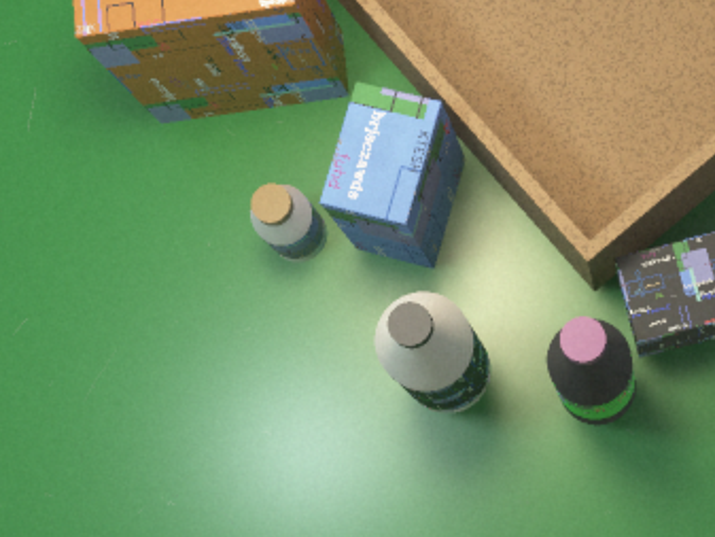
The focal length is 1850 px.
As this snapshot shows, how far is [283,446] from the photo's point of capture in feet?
4.82

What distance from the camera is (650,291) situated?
1.37 m

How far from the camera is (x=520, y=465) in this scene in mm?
1434

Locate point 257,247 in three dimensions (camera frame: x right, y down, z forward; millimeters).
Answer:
(-81, -17, 1504)

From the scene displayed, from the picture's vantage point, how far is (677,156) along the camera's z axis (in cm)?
145.8

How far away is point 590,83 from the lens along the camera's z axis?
1.48 m

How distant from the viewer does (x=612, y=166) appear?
1465 millimetres

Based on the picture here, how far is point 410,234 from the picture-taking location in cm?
135.3

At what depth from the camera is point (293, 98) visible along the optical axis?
1507 mm

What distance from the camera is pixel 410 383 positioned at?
1.30 metres
